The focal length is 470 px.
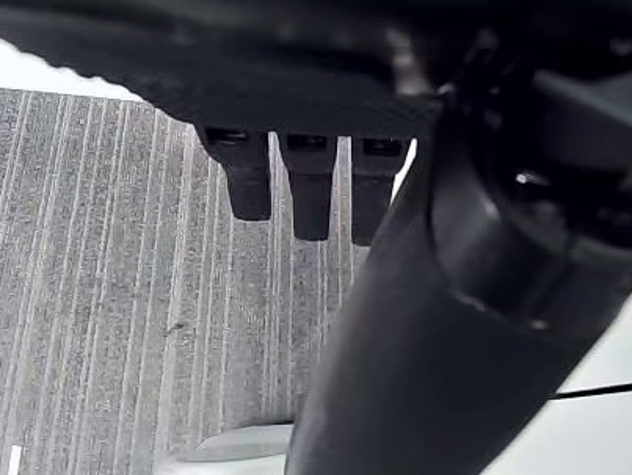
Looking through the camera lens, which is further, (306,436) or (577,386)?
(577,386)

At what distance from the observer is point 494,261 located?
2.08 inches

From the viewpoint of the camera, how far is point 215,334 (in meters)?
0.683

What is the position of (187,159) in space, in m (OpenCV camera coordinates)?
(-0.198, -0.124, 0.785)

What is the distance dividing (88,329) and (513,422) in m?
0.698

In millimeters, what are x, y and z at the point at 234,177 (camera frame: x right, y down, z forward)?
(-24, -18, 147)

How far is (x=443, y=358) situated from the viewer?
2.45 inches

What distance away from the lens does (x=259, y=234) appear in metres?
0.746

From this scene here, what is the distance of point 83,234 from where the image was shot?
28.64 inches

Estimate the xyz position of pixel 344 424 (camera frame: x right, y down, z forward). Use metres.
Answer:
(0.005, 0.031, 0.080)

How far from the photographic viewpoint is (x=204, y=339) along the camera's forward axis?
680 mm

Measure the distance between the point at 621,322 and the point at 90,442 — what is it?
0.620 metres

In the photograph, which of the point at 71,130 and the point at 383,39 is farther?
the point at 71,130

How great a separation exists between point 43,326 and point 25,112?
13.42 inches

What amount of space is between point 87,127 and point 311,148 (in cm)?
76.5

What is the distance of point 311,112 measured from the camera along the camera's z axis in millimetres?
77

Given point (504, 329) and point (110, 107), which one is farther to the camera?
point (110, 107)

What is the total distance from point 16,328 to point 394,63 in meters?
0.742

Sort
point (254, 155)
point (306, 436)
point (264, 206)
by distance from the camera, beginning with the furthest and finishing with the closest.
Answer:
1. point (264, 206)
2. point (254, 155)
3. point (306, 436)

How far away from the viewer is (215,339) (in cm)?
68.1

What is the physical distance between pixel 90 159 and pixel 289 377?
0.444m

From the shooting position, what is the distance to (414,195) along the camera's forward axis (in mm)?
61

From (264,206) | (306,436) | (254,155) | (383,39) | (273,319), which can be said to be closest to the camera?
(383,39)
